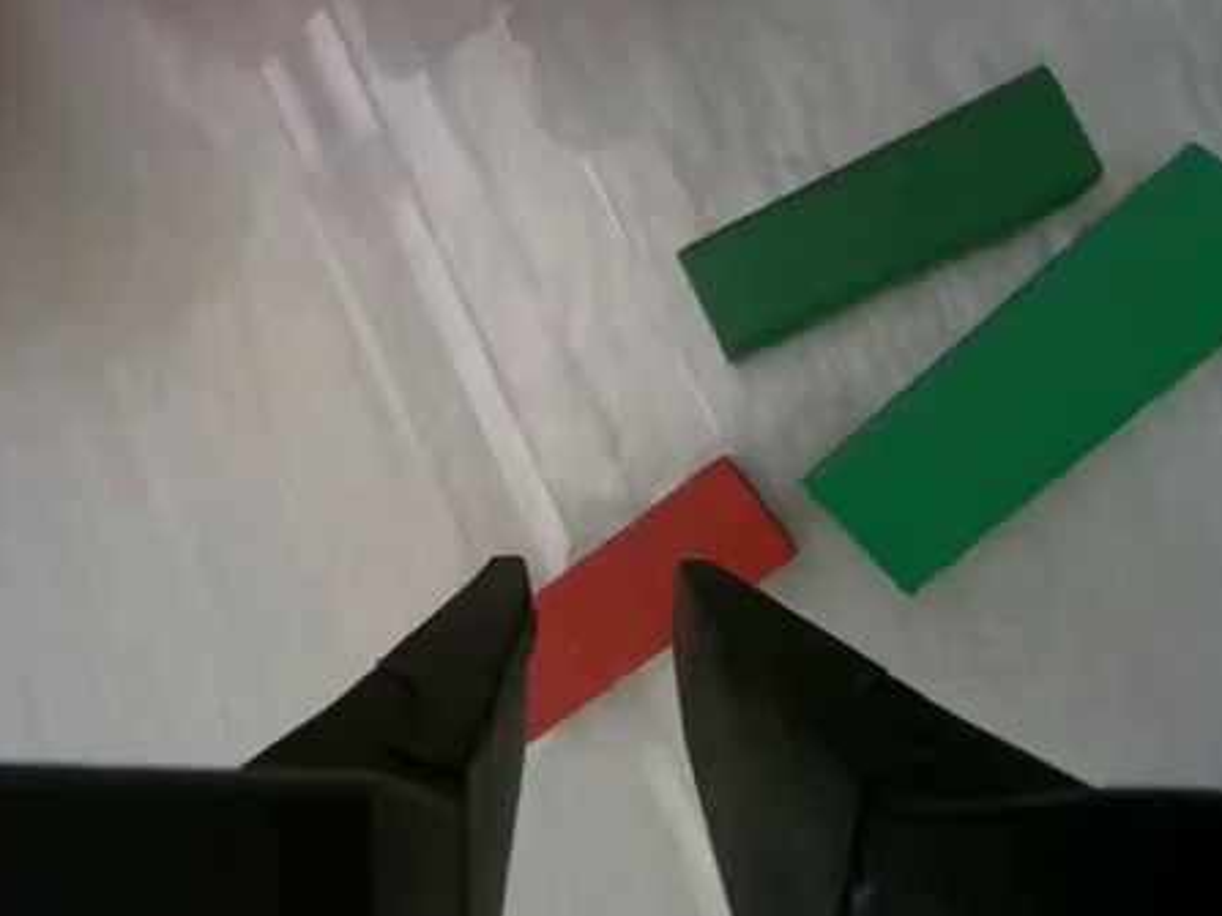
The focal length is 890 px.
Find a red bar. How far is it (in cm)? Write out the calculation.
Pixel: (641, 602)
Endpoints: (596, 549), (667, 649)
Apparent size = √((667 − 596)² + (649 − 549)²) = 123 px
True size ≈ 2.5 cm
Distance from the camera = focal length × true size ÷ apparent size = 890 × 2.5 ÷ 123 = 18.1 cm
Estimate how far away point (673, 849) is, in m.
0.198
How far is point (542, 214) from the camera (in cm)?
20.8
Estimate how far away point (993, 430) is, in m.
0.167
